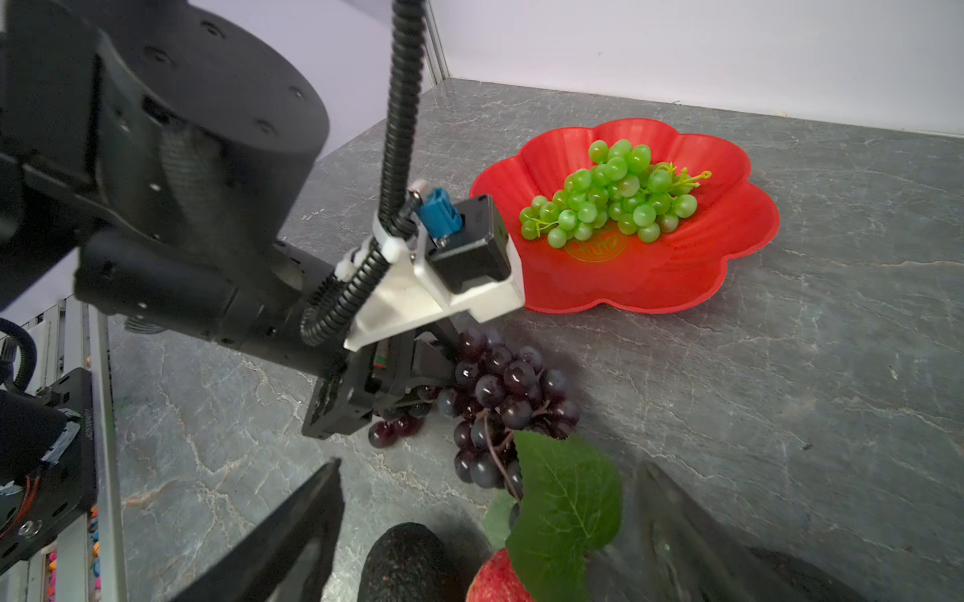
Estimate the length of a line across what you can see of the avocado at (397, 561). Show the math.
Physical size ≈ 4.5 cm
Edge pixels: (365, 561), (453, 561)
Size in the image = 453 - 365 = 88 px
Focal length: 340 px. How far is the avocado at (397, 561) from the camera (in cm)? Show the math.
Depth = focal length · physical size / size in the image = 340 · 4.5 / 88 = 17.4 cm
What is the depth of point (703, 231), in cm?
28.8
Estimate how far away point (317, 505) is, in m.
0.084
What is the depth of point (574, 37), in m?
0.517
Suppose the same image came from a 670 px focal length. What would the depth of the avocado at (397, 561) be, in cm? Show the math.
Depth = focal length · physical size / size in the image = 670 · 4.5 / 88 = 34.3 cm
